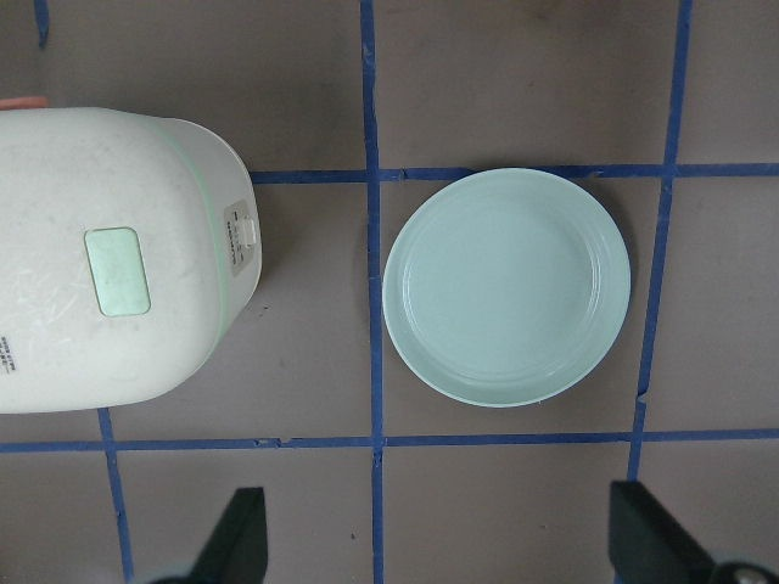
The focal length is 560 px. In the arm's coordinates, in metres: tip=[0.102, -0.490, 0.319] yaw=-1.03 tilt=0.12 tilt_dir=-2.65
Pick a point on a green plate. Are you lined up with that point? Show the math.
Green plate: at (506, 274)
Where the gripper would land: (409, 283)
Offset right in the image ≈ 0.081 m
Offset up in the image ≈ 0.005 m
Image right, in the arm's axes = (cos(yaw), sin(yaw)) = (cos(-1.03), sin(-1.03)) = (0.515, -0.857)
Image up, in the arm's axes = (-sin(yaw), cos(yaw)) = (0.857, 0.515)
Move = offset right · image right + offset up · image up = 0.081 · (0.515, -0.857) + 0.005 · (0.857, 0.515) = (0.046, -0.067) m
Goal = tip + move = (0.102, -0.490) + (0.046, -0.067) = (0.148, -0.557) m
Length of the move = √(0.046² + (-0.067)²) = 0.081 m
Lined up (within 0.02 m)? 0.081 ≥ 0.02, so no
